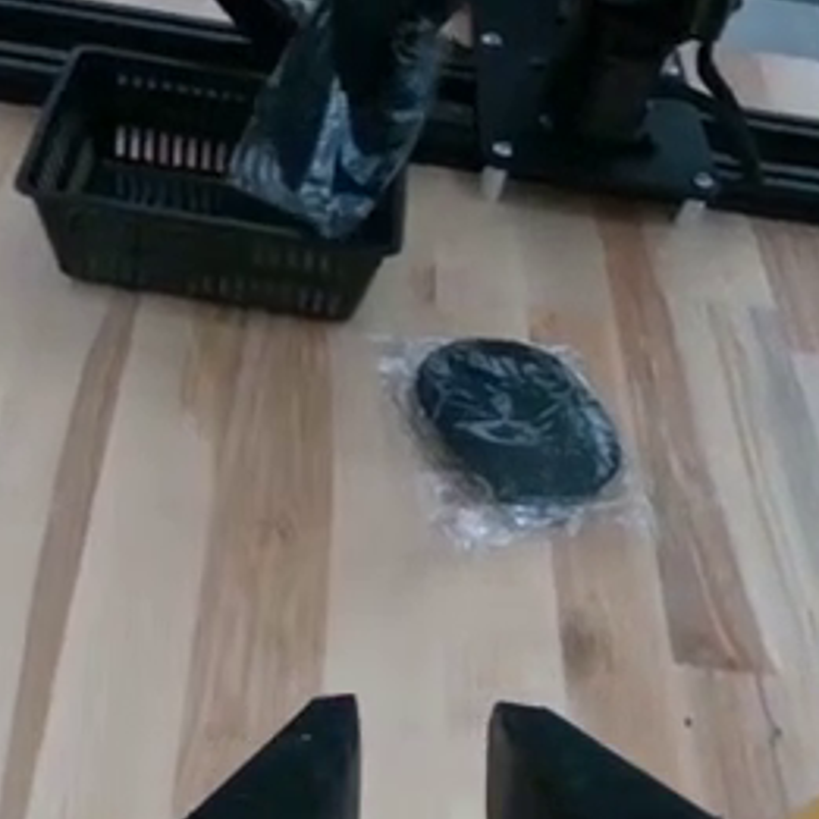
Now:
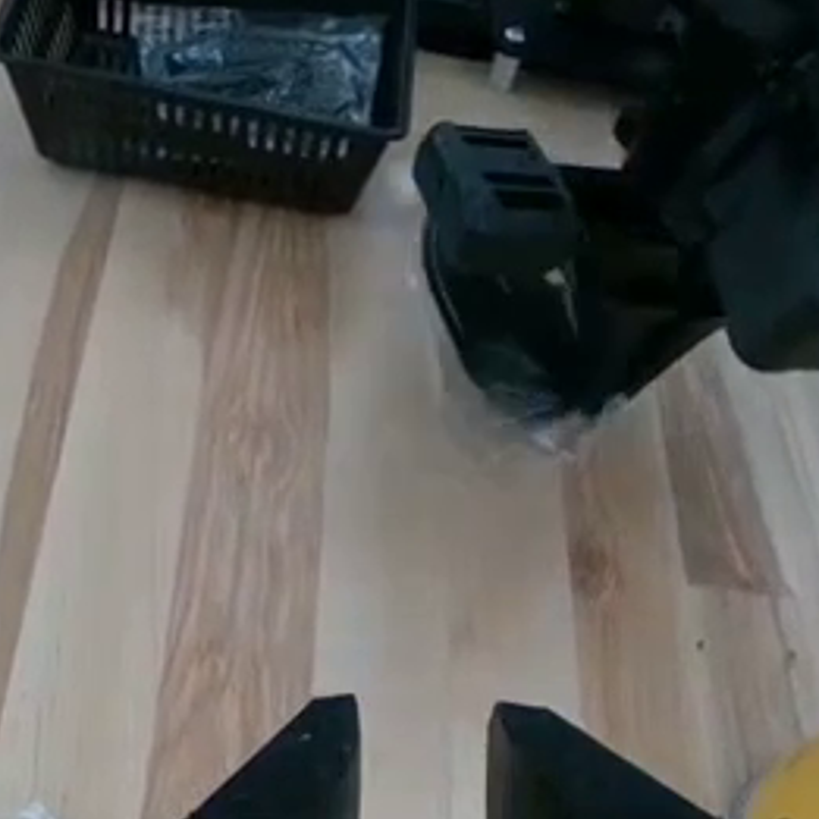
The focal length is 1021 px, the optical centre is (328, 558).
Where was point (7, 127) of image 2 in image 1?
[34, 250]
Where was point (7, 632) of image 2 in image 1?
[34, 721]
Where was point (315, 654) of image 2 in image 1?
hidden
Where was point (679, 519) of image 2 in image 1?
[666, 601]
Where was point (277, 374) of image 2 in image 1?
[284, 473]
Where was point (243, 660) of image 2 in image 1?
[254, 744]
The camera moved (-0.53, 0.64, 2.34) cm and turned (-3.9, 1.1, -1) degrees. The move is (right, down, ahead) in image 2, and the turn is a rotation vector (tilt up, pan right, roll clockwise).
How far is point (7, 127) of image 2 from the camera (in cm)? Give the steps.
In image 1: (34, 250)
Lens distortion: small
Without the rotation = (34, 250) rotated by (3.9, -1.1, 1) degrees = (12, 165)
Shift in y = 165 - 127 = 38 px
Pixels from centre = 165 - 558 = -393 px
Depth = (focal length × move down - pixels from centre × move ahead) / shift = (1021 × 0.64 - (-393) × 2.34) / 38 = (653.44 - (-919.62)) / 38 = 1573.06 / 38 = 41.4 cm
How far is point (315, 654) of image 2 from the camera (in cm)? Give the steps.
In image 1: hidden, so can't triangulate
Estimated depth ≈ 32.1 cm
